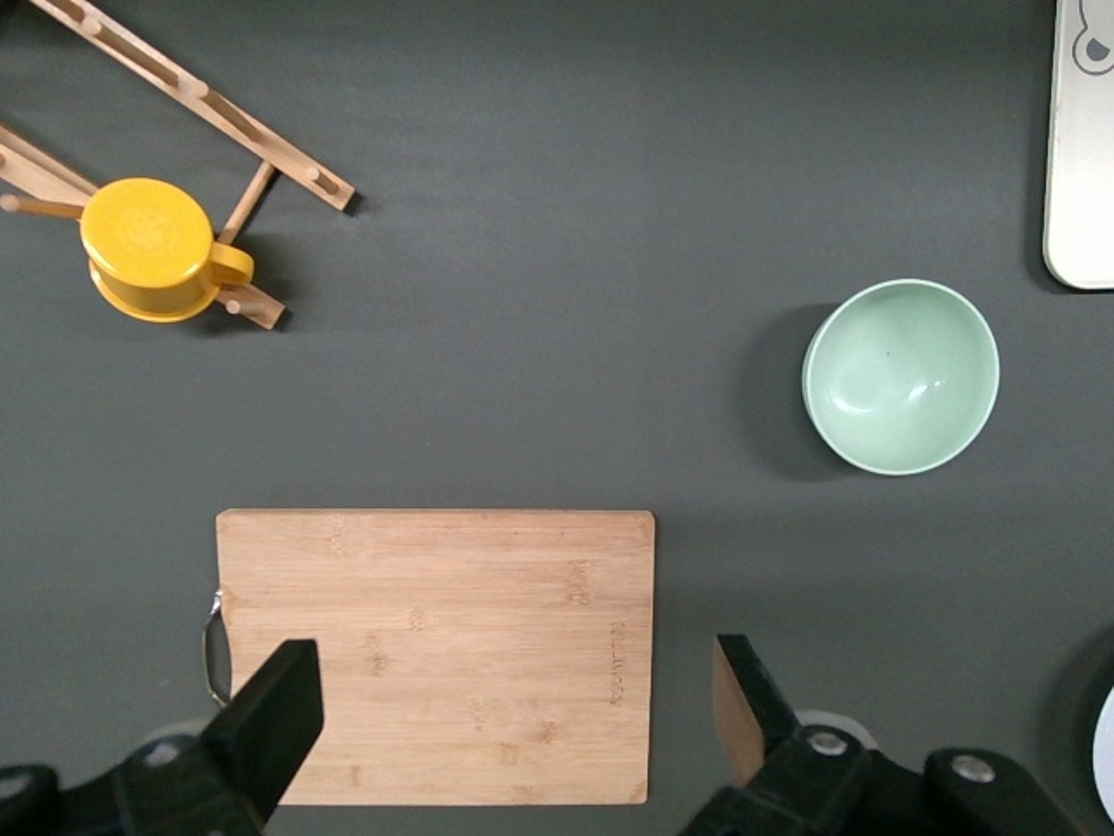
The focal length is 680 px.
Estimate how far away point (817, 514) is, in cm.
52.5
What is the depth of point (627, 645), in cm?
52.1
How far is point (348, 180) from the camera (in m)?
0.487
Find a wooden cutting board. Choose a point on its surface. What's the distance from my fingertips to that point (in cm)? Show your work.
Where the fingertips would meet: at (519, 680), depth ≈ 16.4 cm
Wooden cutting board: at (481, 636), depth ≈ 51.9 cm
Ahead = object depth − fingertip depth = 51.9 − 16.4 = 35.5 cm
Right of the fingertips ≈ -5.2 cm
Down from the fingertips ≈ 10.0 cm
Straight-line distance = √(ahead² + right² + down²) = √(35.5² + (-5.2)² + 10.0²) = 37.2 cm
